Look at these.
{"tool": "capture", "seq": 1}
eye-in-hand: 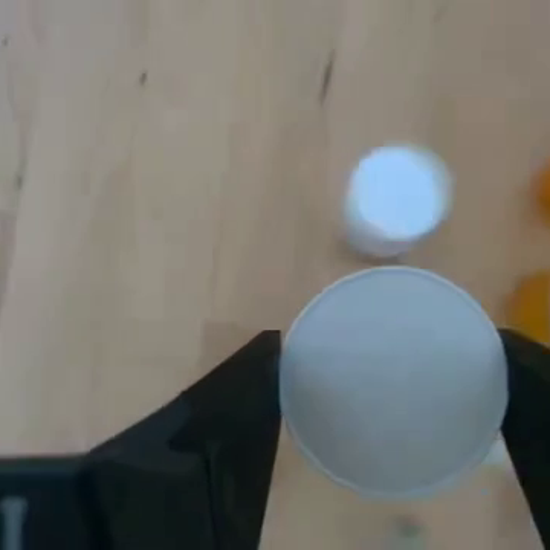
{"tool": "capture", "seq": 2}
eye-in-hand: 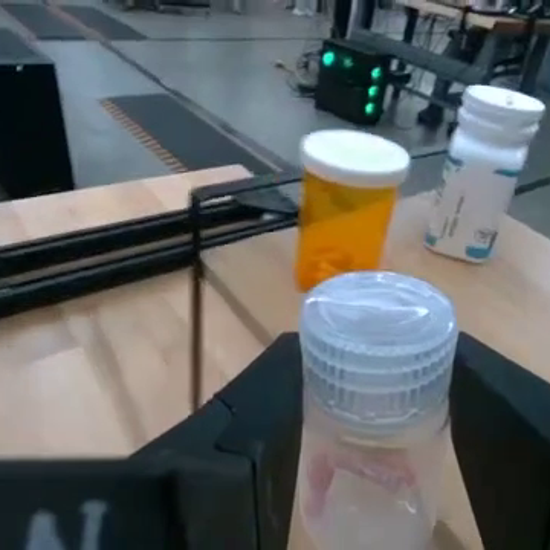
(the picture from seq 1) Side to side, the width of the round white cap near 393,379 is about 4 cm.
